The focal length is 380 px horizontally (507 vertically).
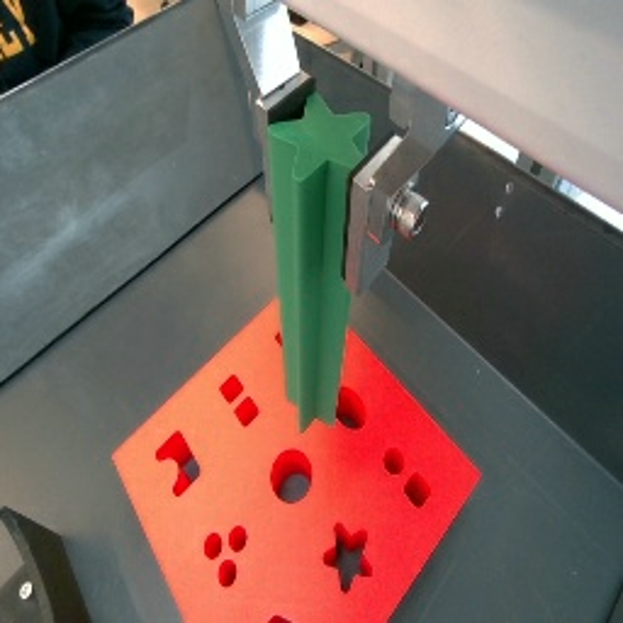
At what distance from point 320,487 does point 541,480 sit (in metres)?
0.214

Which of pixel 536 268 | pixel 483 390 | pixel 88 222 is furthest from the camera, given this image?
pixel 88 222

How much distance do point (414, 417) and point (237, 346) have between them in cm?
17.7

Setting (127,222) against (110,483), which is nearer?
(110,483)

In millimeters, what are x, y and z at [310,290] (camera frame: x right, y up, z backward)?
(2, 6, -152)

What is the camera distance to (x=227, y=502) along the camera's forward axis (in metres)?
0.316

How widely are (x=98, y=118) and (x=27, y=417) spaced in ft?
0.895

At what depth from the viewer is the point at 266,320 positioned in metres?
0.394

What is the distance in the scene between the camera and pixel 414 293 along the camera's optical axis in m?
0.458

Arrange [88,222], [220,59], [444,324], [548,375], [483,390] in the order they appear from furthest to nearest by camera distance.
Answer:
1. [220,59]
2. [88,222]
3. [444,324]
4. [483,390]
5. [548,375]

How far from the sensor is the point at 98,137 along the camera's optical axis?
0.461 metres

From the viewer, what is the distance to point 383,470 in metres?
0.319

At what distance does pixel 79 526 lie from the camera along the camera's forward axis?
0.363 metres

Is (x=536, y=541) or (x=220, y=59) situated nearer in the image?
(x=536, y=541)

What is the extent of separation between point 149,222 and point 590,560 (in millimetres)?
545

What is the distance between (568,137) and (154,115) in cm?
51.2

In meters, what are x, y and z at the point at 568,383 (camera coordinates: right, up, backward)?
(0.247, -0.051, -0.353)

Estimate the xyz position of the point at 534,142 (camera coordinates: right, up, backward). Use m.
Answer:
(0.041, 0.022, -0.066)

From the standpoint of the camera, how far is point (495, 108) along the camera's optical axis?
67mm

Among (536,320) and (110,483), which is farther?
(110,483)

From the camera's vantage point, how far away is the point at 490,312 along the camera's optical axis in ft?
1.282

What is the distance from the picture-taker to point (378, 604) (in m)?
0.276

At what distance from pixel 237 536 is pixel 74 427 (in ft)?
0.732
